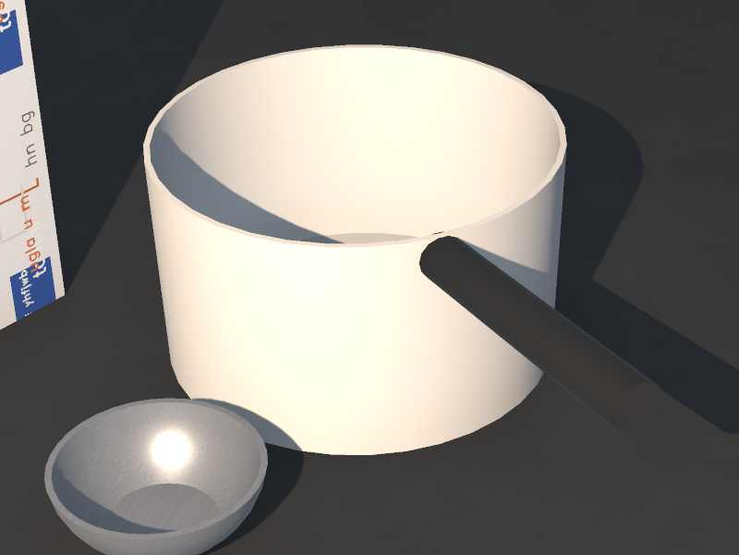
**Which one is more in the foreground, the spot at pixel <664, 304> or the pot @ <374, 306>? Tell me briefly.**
The pot @ <374, 306>, by the look of it.

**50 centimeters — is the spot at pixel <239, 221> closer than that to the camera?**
no

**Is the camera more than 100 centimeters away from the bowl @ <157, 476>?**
no

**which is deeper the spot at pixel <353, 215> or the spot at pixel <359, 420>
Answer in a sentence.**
I'd go with the spot at pixel <353, 215>.

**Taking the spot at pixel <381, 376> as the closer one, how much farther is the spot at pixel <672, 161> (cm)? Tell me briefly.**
25.1 centimeters farther.

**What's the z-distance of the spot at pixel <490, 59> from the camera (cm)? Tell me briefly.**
Maybe 116.8 centimeters.

